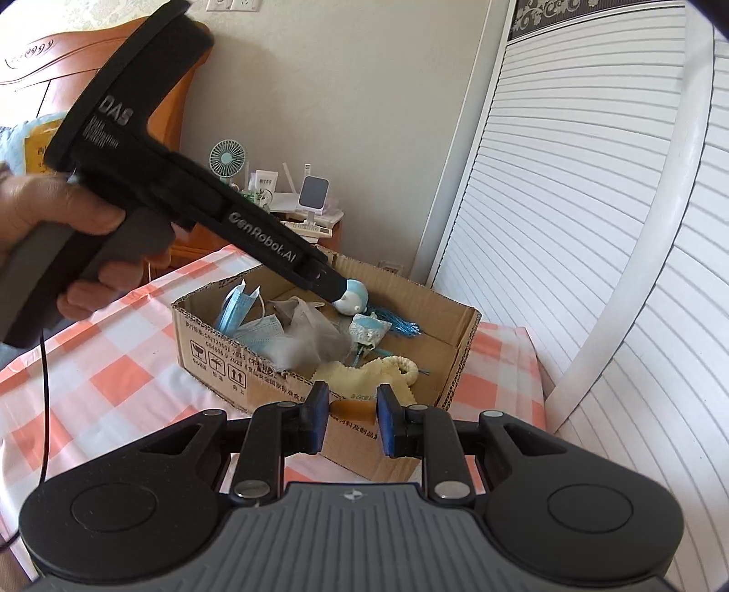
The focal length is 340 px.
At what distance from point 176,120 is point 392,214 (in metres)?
0.721

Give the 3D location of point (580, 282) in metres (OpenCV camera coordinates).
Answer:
(0.338, -0.049, 0.426)

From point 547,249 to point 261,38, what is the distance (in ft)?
3.124

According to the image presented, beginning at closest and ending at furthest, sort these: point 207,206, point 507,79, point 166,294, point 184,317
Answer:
1. point 207,206
2. point 184,317
3. point 166,294
4. point 507,79

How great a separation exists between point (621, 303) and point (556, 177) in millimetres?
315

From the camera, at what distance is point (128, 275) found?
139mm

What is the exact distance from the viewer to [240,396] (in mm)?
289

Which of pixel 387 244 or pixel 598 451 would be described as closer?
pixel 598 451

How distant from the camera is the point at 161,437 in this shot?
0.071 meters

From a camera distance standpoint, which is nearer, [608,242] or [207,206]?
[207,206]

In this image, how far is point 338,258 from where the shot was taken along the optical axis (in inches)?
18.71

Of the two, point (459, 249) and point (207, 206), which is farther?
point (459, 249)

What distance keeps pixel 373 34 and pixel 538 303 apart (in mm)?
862

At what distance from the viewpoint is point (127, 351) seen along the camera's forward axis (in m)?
0.322

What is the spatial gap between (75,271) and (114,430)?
0.195 metres

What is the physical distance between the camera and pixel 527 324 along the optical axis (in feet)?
1.825

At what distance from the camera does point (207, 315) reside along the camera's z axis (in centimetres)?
33.4

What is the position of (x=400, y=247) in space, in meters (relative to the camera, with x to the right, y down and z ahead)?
(0.156, -0.223, 1.117)

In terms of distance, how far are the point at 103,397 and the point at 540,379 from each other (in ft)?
1.822

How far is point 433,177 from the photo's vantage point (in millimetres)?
982

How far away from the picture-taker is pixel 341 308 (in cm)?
43.3

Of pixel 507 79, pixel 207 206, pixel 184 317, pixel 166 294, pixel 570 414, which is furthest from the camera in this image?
pixel 507 79

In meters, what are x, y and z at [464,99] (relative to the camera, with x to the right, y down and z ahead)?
(0.333, -0.649, 0.838)
